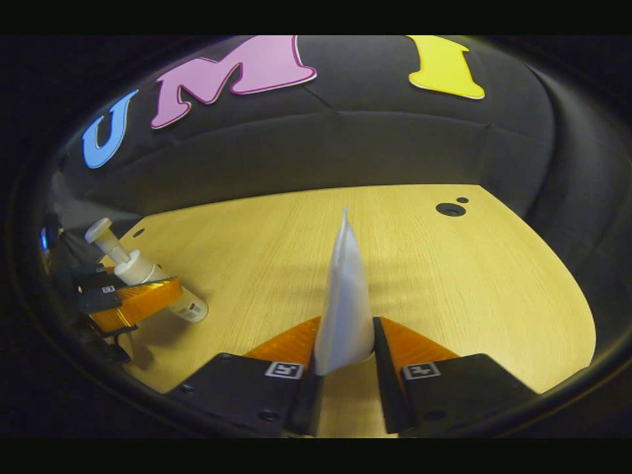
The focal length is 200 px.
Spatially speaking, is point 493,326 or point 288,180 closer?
point 493,326

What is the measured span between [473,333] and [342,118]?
42.5 cm

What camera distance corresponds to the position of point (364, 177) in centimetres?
42.5

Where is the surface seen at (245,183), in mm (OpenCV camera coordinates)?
(-179, -152, 452)

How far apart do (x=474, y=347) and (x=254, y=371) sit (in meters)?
0.20

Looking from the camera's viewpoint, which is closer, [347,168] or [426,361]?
[426,361]

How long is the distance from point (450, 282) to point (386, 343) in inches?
5.97

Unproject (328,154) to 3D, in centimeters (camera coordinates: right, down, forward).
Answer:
(2.0, -19.7, 38.3)

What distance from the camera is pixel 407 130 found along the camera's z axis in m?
0.31

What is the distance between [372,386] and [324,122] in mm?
443

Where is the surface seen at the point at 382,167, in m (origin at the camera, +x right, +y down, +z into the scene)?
(0.139, -0.177, 0.395)

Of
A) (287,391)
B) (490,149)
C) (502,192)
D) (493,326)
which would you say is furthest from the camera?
(502,192)

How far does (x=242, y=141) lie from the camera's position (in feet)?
1.16

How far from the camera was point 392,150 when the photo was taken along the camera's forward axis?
0.35 meters

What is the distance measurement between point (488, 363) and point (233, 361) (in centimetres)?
12.0

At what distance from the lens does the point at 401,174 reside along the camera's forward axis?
40.5cm

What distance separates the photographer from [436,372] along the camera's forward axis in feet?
0.17

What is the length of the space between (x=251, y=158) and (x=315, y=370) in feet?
1.45

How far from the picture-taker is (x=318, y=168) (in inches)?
16.27

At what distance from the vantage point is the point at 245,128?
1.069 feet

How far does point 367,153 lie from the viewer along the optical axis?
1.222ft

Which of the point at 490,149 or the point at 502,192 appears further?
the point at 502,192

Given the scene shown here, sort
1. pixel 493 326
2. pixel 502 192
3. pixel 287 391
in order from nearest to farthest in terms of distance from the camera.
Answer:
pixel 287 391 → pixel 493 326 → pixel 502 192
